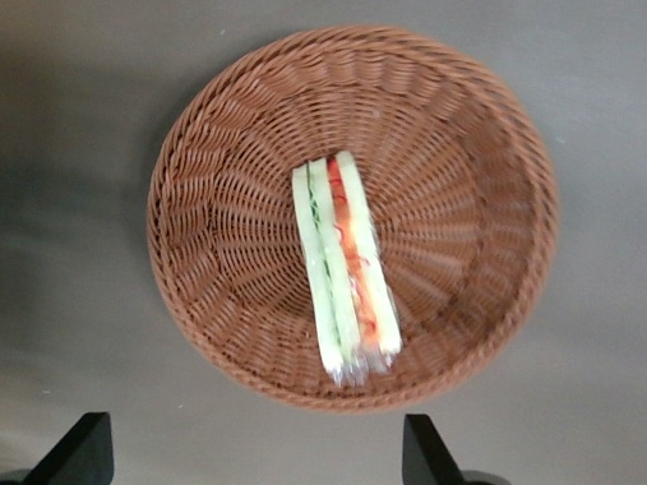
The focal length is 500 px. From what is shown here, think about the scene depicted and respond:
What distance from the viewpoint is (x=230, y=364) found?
1.291ft

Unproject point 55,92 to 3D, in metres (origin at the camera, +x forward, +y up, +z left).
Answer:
(0.371, 0.115, 0.205)

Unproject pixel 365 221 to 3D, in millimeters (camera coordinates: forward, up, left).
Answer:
(335, 14, -28)

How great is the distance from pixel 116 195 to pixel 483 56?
301mm

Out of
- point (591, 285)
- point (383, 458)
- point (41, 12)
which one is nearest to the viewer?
point (41, 12)

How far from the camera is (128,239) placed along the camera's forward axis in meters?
0.411

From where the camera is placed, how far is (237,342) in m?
0.408

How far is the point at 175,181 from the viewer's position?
354mm

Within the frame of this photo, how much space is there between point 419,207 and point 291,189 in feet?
0.329

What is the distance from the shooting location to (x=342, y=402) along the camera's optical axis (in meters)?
0.406

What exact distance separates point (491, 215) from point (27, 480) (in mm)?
346

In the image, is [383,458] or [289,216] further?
[383,458]

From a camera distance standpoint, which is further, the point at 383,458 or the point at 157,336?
the point at 383,458

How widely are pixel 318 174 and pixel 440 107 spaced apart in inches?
3.87

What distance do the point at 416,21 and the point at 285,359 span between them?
281 millimetres

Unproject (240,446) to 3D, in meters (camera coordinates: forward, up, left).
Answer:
(0.486, -0.205, 0.084)

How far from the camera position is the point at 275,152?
0.378 meters

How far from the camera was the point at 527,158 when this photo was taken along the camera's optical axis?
0.335 m

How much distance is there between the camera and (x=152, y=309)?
434 millimetres

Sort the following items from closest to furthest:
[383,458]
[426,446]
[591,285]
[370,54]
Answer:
[426,446]
[370,54]
[591,285]
[383,458]

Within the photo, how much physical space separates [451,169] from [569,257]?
0.131m

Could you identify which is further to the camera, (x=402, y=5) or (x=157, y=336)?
(x=157, y=336)

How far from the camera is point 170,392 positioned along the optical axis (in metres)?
0.464
